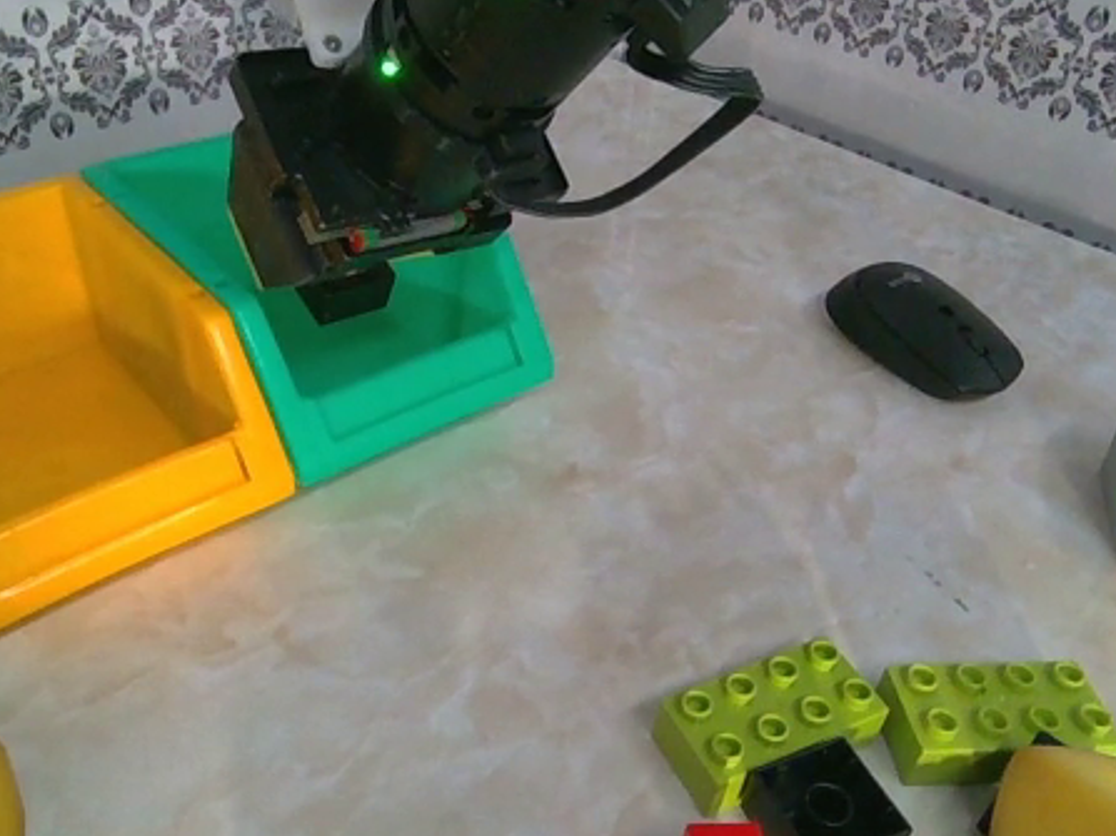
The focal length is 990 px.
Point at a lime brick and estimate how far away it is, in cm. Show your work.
Location: (745, 719)
Endpoints: (671, 767), (857, 674)
Size in pixels = √((857 - 671)² + (767 - 674)²) = 208 px
True size ≈ 6.4 cm
Depth = focal length × true size / size in pixels = 990 × 6.4 / 208 = 30.5 cm
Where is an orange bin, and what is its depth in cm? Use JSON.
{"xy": [46, 403], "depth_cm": 41.7}
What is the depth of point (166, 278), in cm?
35.5
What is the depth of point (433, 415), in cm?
38.5
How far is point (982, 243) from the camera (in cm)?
57.1
